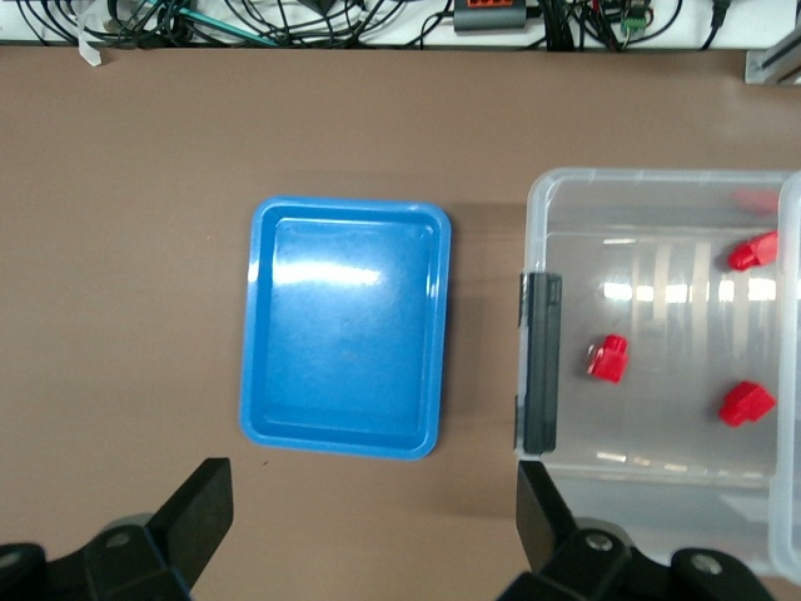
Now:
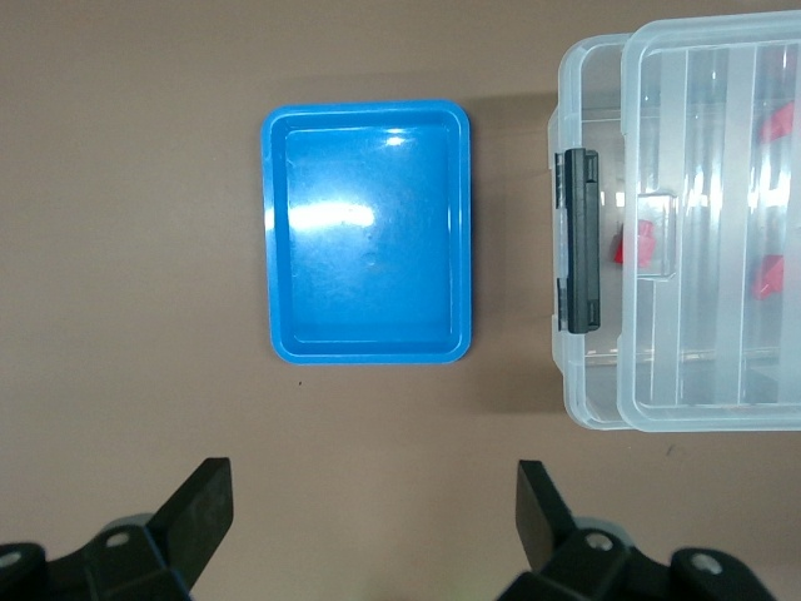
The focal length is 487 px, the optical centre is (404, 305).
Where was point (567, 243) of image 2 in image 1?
[526, 362]
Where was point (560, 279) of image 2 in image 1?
[518, 397]
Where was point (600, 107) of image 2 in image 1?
[580, 221]
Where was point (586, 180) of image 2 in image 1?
[548, 303]
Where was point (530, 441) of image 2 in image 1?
[489, 547]
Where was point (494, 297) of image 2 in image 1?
[465, 396]
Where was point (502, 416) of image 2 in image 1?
[465, 519]
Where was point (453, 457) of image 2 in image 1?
[412, 557]
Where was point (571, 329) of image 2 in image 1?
[526, 448]
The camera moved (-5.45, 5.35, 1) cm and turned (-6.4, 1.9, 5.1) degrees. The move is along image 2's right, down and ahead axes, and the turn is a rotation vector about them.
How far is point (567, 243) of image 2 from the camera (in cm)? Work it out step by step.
Match in image 1: (526, 362)
Lens distortion: small
Without the rotation = (526, 362) rotated by (6.4, -1.9, -5.1) degrees = (510, 297)
Shift in x = 510 - 567 = -57 px
Pixels from centre = 510 - 404 = 106 px
Depth = (focal length · move right - pixels from centre · move ahead) / shift = (487 · (-5.45) - 106 · 1) / (-57) = (-2654.15 - 106) / (-57) = -2760.15 / (-57) = 48.4 cm
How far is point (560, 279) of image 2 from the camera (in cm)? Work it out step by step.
Match in image 1: (518, 397)
Lens distortion: small
Without the rotation = (518, 397) rotated by (6.4, -1.9, -5.1) degrees = (505, 332)
Shift in x = 505 - 560 = -55 px
Pixels from centre = 505 - 404 = 101 px
Depth = (focal length · move right - pixels from centre · move ahead) / shift = (487 · (-5.45) - 101 · 1) / (-55) = (-2654.15 - 101) / (-55) = -2755.15 / (-55) = 50.1 cm
